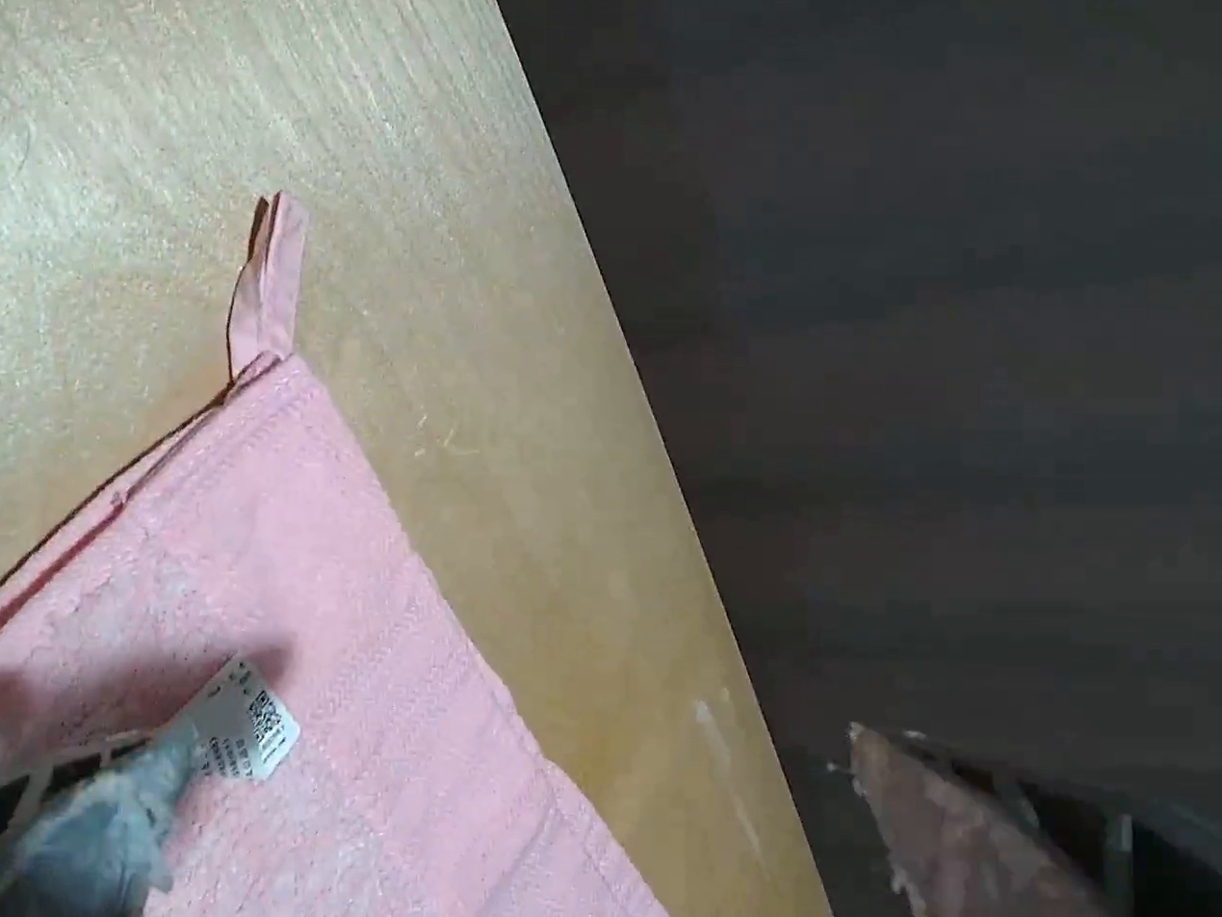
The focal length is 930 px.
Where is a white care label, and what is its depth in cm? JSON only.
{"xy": [240, 725], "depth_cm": 21.2}
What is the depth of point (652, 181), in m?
0.927
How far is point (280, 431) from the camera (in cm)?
21.7
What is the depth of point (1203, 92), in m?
0.654
